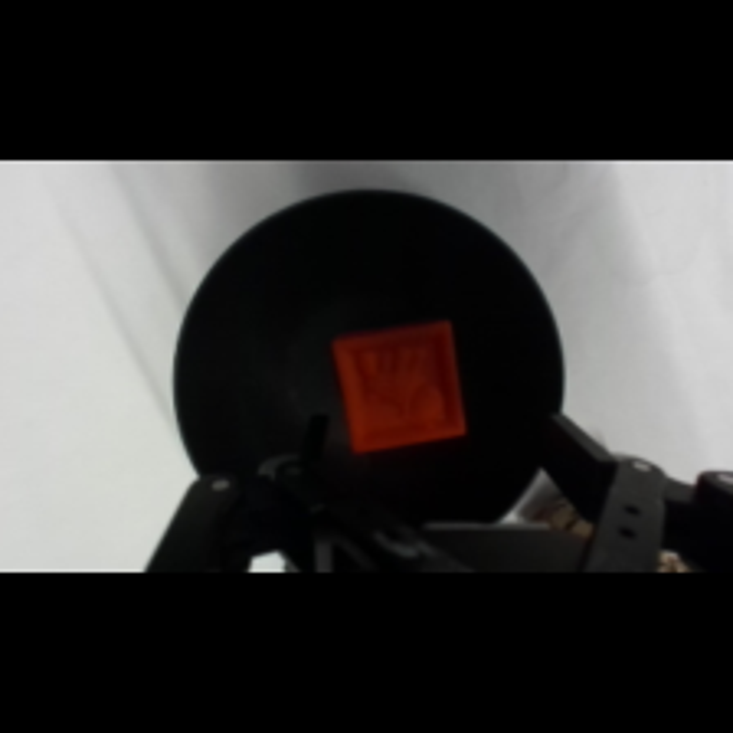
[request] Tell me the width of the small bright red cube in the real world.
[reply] roughly 5.7cm
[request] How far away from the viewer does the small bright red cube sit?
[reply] roughly 19.1cm
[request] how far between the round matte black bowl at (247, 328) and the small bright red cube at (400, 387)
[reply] roughly 8.8cm
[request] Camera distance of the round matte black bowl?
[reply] roughly 21.1cm
